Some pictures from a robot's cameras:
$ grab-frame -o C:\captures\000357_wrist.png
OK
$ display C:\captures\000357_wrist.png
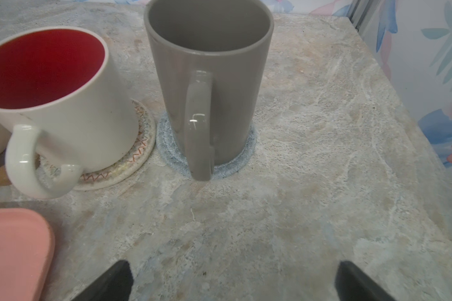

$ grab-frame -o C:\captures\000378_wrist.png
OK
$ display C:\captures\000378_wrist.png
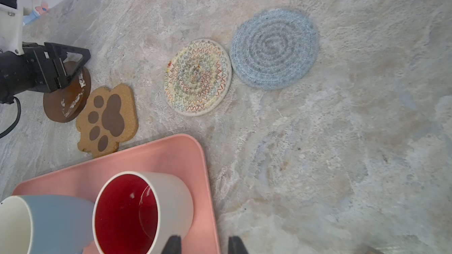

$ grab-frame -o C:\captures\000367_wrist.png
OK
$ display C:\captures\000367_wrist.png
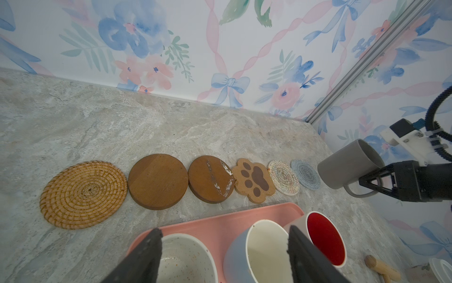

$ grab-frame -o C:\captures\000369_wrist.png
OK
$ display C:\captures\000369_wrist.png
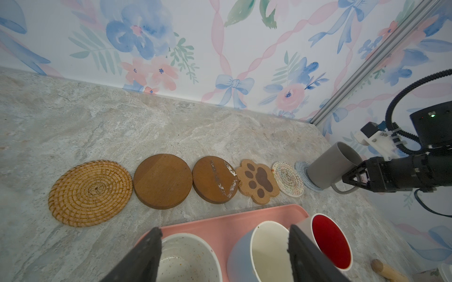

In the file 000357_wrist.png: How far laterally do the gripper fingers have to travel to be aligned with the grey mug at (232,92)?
left by 0.4 centimeters
